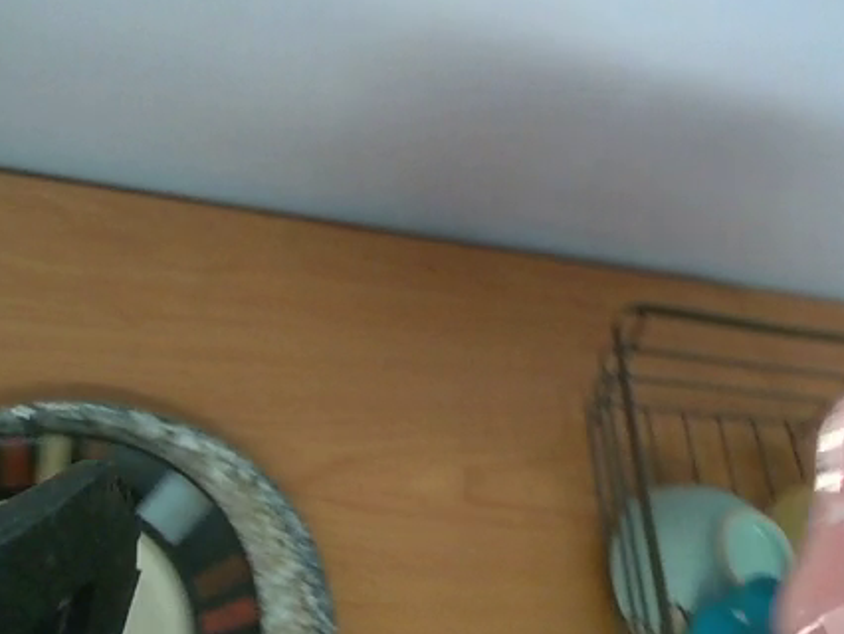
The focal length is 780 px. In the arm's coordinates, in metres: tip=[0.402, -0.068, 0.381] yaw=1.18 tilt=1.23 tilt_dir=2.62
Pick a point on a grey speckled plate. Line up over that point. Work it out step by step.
Grey speckled plate: at (260, 629)
Where the gripper would land: below the picture
Offset right in the picture ≈ -0.005 m
Offset up in the picture ≈ 0.079 m
Picture right, in the arm's axes = (cos(yaw), sin(yaw)) = (cos(1.18), sin(1.18)) = (0.381, 0.925)
Picture up, in the arm's axes = (-sin(yaw), cos(yaw)) = (-0.925, 0.381)
Move = offset right × picture right + offset up × picture up = -0.005 × (0.381, 0.925) + 0.079 × (-0.925, 0.381) = (-0.075, 0.025) m
Goal = tip + move = (0.402, -0.068) + (-0.075, 0.025) = (0.327, -0.043) m
Distance to move = √((-0.075)² + 0.025²) = 0.079 m
Lined up before moving (within 0.02 m)? 0.079 ≥ 0.02, so no
